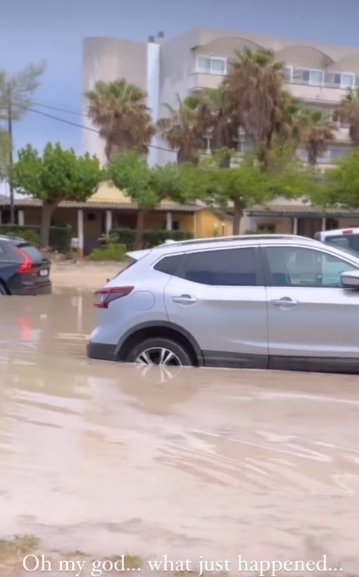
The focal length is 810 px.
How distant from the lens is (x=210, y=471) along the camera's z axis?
5434 millimetres

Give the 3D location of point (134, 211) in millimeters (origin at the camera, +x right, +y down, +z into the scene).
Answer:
(-2402, -4088, 43062)

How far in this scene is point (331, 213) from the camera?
42.3 m

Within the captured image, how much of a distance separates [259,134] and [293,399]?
38.5 m

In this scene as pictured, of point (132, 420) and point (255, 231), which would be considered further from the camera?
point (255, 231)

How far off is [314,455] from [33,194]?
31879 mm

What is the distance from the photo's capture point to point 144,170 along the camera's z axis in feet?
120

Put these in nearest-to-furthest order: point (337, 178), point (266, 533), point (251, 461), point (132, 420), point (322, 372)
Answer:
point (266, 533) < point (251, 461) < point (132, 420) < point (322, 372) < point (337, 178)

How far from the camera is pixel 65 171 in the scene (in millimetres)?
35438

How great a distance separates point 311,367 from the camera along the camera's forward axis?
8.30 metres

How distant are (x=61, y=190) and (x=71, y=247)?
3.40 metres

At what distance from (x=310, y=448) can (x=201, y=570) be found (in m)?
2.30

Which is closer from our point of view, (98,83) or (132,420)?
(132,420)

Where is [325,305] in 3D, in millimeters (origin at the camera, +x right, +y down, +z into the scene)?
(1464, 165, 8141)

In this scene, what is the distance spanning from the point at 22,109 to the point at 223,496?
3451 cm

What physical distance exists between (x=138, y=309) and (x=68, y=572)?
4.76 metres

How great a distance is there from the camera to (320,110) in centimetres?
5159

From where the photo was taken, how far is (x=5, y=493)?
4.86 metres

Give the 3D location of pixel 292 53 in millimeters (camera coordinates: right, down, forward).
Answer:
(7506, -15550, 53906)

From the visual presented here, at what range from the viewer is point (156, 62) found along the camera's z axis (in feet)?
186

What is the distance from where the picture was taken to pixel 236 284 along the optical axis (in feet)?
27.6

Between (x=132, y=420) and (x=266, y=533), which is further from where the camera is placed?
(x=132, y=420)

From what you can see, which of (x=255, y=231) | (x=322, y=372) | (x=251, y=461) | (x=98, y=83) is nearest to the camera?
(x=251, y=461)
